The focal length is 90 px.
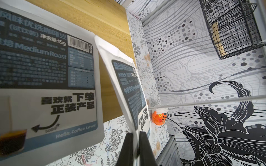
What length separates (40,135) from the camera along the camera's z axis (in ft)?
0.229

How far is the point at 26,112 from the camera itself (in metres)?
0.066

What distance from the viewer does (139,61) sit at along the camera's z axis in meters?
0.499

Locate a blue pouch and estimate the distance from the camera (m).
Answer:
[129,86], 0.102 m

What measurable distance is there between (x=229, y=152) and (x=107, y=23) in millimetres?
710

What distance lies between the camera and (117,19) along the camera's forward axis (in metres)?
0.174

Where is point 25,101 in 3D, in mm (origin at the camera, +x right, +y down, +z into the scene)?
(-79, 12, 67)

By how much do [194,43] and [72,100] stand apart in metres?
0.592

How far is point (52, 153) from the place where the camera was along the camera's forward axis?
73 mm

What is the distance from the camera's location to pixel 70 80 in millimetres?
91

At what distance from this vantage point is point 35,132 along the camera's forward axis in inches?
2.69

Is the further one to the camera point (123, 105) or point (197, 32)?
point (197, 32)

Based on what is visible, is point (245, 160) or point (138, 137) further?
point (245, 160)

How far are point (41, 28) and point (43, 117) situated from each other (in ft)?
0.243

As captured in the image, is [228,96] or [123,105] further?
[228,96]

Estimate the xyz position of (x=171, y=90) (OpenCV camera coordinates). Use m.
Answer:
(0.235, 0.044, 0.597)

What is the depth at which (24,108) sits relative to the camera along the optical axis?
0.217 feet

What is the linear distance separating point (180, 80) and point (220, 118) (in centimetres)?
24.8
